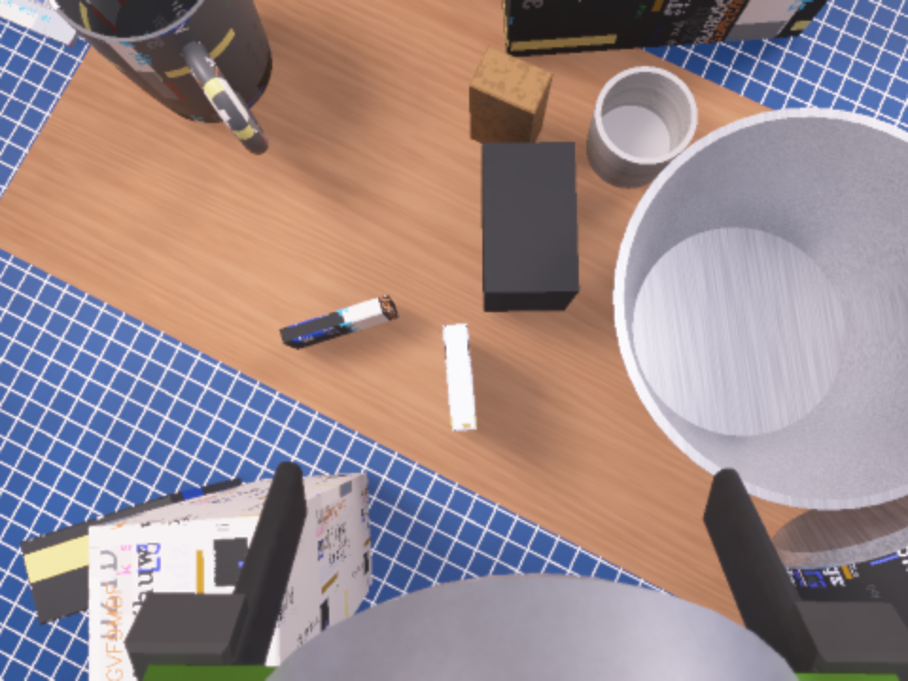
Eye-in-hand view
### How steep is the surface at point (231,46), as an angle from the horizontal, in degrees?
88

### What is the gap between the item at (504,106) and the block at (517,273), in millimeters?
10

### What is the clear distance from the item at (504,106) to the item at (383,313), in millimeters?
91

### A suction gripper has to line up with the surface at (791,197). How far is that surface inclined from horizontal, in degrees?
75

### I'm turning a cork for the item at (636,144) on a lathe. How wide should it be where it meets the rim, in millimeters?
40

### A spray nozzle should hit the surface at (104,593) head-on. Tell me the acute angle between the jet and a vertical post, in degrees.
0

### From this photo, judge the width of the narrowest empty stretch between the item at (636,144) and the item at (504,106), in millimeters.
21

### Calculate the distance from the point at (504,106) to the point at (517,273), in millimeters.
73

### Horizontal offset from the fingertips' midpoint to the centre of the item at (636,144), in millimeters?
165

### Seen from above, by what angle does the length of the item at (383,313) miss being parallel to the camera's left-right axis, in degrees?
18

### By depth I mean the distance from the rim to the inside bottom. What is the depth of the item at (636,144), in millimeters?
31

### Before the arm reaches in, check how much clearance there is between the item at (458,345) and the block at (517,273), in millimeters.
15

